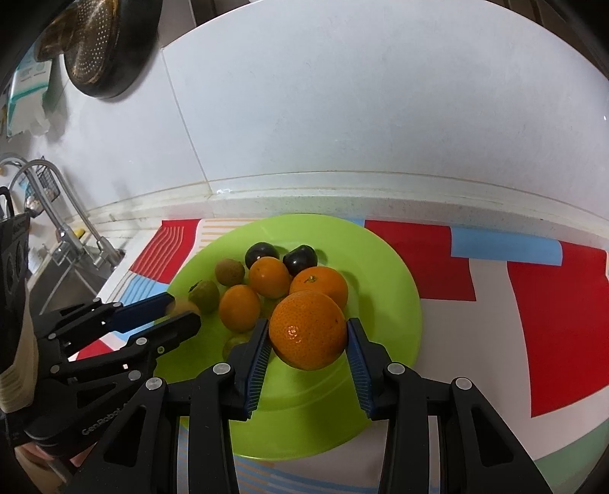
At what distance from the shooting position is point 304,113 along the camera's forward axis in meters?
0.178

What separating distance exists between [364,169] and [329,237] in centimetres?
7.4

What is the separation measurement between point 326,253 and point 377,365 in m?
0.139

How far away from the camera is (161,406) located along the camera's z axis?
5.3 cm

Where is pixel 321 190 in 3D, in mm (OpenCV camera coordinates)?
(13, -71, 229)

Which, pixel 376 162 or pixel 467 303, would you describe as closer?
pixel 467 303

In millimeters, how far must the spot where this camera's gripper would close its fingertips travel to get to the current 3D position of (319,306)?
28

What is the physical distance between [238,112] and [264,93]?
0.035 m

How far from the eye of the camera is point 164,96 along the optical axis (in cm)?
17.8

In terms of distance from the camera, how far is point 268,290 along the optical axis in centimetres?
17.6

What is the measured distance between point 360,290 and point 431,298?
0.061 metres

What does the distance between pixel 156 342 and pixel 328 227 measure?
0.175m

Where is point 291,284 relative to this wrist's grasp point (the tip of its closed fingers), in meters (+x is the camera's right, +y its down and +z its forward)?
(-0.013, -0.020, 0.040)

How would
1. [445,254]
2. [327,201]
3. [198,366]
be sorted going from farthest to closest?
1. [327,201]
2. [445,254]
3. [198,366]

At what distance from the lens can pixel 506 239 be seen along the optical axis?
6.88 inches

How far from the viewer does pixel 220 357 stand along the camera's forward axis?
0.161 metres

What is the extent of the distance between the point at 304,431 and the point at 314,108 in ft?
0.787

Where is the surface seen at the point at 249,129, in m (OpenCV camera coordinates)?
(-0.058, -0.131, 0.201)

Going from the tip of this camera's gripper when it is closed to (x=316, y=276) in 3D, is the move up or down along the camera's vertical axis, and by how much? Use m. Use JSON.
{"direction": "up", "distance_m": 0.026}

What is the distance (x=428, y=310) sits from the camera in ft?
0.539

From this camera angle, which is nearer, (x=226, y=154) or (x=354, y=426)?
(x=354, y=426)

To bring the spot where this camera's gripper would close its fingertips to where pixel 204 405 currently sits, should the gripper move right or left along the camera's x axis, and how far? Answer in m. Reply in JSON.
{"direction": "left", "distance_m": 0.033}

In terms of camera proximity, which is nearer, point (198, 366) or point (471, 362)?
point (471, 362)

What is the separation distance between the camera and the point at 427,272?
0.185 meters

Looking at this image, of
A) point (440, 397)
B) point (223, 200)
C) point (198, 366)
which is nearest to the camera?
point (440, 397)

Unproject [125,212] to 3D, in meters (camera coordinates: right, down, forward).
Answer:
(-0.351, -0.094, 0.341)

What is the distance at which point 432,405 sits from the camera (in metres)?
0.062
